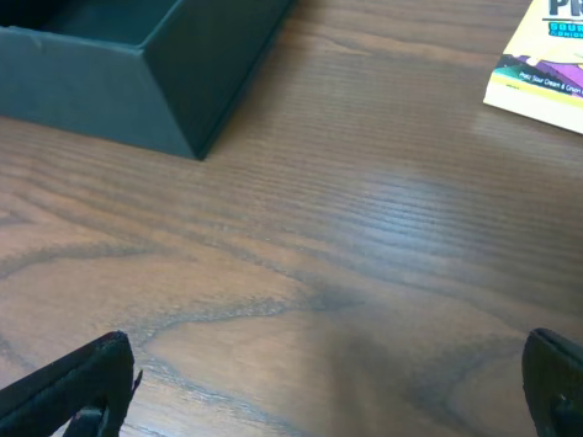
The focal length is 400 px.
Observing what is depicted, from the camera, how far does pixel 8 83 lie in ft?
0.790

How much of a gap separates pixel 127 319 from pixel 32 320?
49 mm

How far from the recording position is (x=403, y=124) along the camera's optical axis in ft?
0.797

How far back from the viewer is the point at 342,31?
0.296 metres

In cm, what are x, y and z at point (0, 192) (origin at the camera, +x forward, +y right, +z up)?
(25.3, -17.4, 1.6)

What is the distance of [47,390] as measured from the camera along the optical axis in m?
0.071

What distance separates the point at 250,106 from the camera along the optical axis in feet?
0.873

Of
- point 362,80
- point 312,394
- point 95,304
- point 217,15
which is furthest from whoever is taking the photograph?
point 362,80

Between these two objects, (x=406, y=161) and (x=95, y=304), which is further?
(x=406, y=161)

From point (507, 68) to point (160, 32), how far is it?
190mm

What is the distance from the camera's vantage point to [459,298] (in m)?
0.185

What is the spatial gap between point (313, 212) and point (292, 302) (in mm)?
52

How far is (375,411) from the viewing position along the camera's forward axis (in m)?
0.165

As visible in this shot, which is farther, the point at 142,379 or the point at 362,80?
the point at 362,80

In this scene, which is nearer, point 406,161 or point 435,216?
point 435,216

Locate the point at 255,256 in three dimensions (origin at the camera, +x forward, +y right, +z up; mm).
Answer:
(209, -18, -20)

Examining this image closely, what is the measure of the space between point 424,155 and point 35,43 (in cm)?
20.7

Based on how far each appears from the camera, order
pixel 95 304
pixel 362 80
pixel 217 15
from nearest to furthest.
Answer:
pixel 95 304 < pixel 217 15 < pixel 362 80

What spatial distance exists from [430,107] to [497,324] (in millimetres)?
140

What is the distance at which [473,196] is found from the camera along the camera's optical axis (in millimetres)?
211

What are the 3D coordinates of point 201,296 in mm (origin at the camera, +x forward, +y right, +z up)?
(202, -44, -38)

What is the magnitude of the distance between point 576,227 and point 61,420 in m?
0.226

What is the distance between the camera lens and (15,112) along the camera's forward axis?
27.3 centimetres
